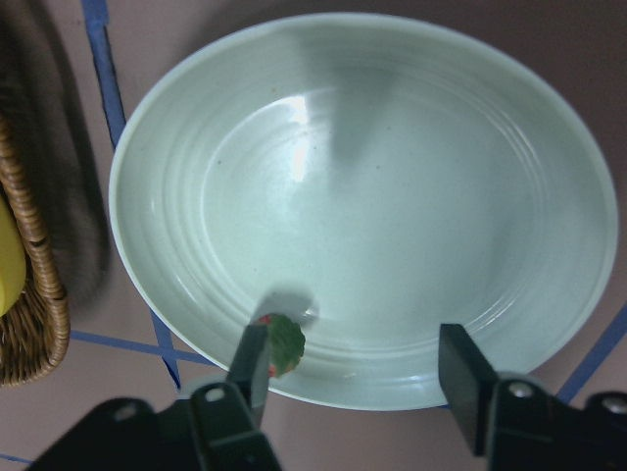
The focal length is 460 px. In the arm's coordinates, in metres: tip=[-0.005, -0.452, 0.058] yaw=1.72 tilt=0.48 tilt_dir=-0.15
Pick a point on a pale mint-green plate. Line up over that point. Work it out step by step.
Pale mint-green plate: at (392, 196)
Where the gripper would land: (367, 244)
Error right in the picture ≈ 0.009 m
Error up in the picture ≈ 0.026 m
Picture right, in the arm's axes = (cos(yaw), sin(yaw)) = (cos(1.72), sin(1.72)) = (-0.149, 0.989)
Picture up, in the arm's axes = (-sin(yaw), cos(yaw)) = (-0.989, -0.149)
Move = error right · picture right + error up · picture up = 0.009 · (-0.149, 0.989) + 0.026 · (-0.989, -0.149) = (-0.027, 0.005) m
New position = tip + move = (-0.005, -0.452) + (-0.027, 0.005) = (-0.032, -0.447) m
Length of the move = √((-0.027)² + 0.005²) = 0.027 m
Lined up before moving (within 0.02 m)? 0.027 ≥ 0.02, so no
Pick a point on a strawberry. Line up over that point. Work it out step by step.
Strawberry: at (285, 343)
Where the gripper would land: (367, 244)
Error right in the picture ≈ -0.036 m
Error up in the picture ≈ -0.049 m
Picture right, in the arm's axes = (cos(yaw), sin(yaw)) = (cos(1.72), sin(1.72)) = (-0.149, 0.989)
Picture up, in the arm's axes = (-sin(yaw), cos(yaw)) = (-0.989, -0.149)
Move = error right · picture right + error up · picture up = -0.036 · (-0.149, 0.989) + (-0.049) · (-0.989, -0.149) = (0.054, -0.028) m
New position = tip + move = (-0.005, -0.452) + (0.054, -0.028) = (0.049, -0.480) m
Length of the move = √(0.054² + (-0.028)²) = 0.061 m
Lined up before moving (within 0.02 m)? 0.061 ≥ 0.02, so no
